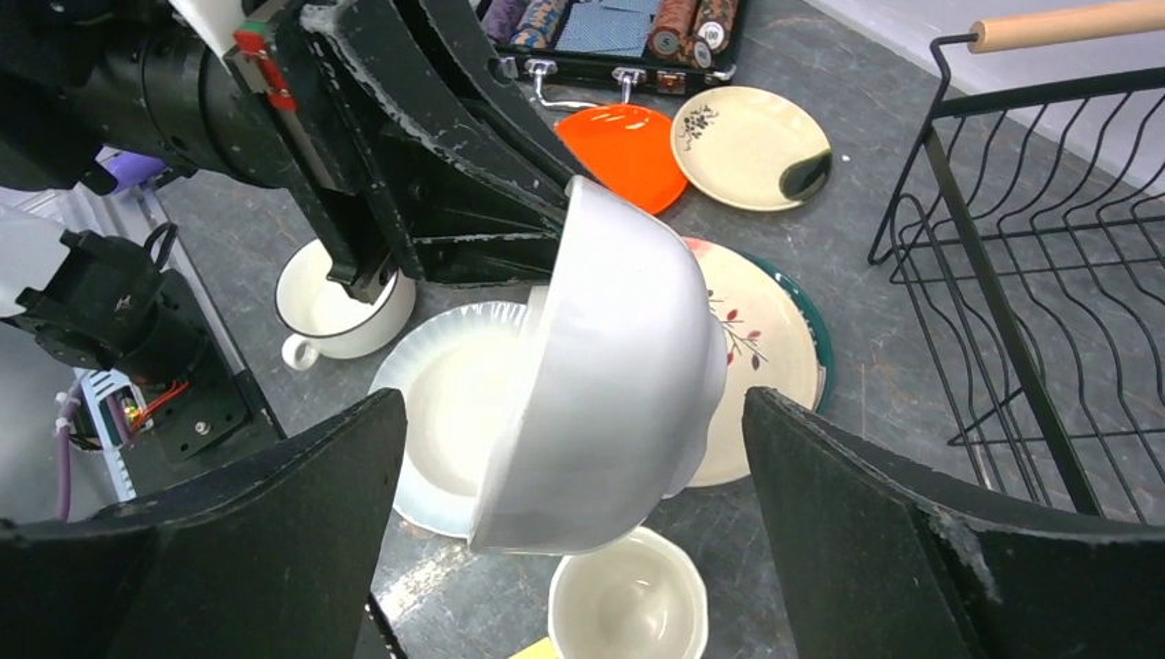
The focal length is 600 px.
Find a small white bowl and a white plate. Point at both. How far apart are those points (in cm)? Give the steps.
Small white bowl: at (628, 596), depth ~ 37.2 cm
White plate: at (447, 367), depth ~ 47.6 cm
Gap across the image ~ 19.4 cm
Depth gap = 47.6 - 37.2 = 10.4 cm
Straight-line distance = sqrt(gap across the image**2 + depth gap**2) = sqrt(19.4**2 + 10.4**2) = 22.0 cm
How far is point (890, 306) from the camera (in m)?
0.485
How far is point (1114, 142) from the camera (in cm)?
53.0
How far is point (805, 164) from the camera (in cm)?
55.3
